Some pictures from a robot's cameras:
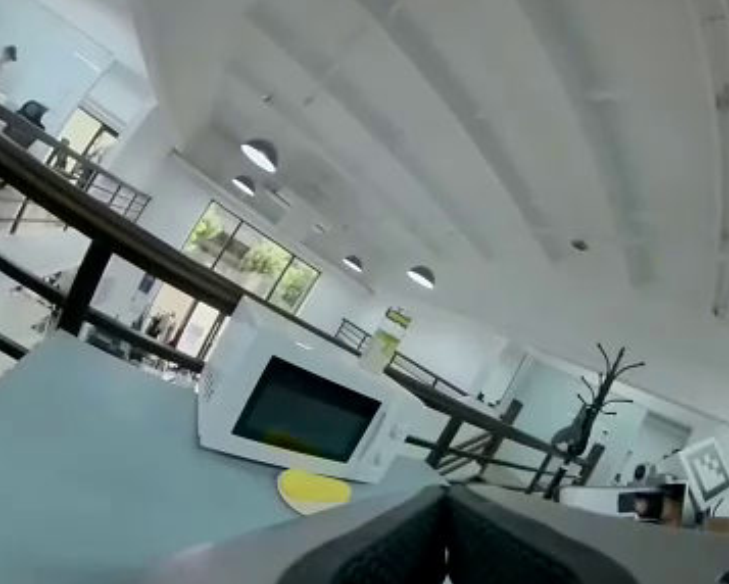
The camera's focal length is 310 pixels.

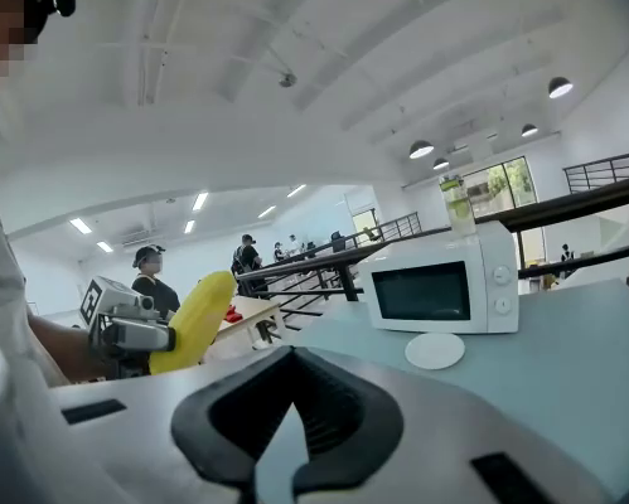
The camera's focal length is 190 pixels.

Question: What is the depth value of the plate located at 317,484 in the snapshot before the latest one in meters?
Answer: 0.54 m or so.

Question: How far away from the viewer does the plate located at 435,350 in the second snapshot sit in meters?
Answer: 0.41 m.

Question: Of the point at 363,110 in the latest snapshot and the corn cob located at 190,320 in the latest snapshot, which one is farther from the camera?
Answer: The point at 363,110 in the latest snapshot.

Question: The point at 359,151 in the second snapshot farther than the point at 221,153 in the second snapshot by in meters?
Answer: 2.33 m.

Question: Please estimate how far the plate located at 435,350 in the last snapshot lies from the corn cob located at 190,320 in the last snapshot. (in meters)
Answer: ~0.53 m

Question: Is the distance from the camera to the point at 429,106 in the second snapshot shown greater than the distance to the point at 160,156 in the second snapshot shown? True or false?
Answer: True.

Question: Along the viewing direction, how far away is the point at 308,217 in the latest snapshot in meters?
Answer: The depth is 6.14 m.

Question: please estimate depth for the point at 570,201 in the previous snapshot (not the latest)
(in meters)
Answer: Looks like 3.25 m.

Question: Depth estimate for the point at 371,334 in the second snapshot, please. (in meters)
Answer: Roughly 0.62 m from the viewpoint.

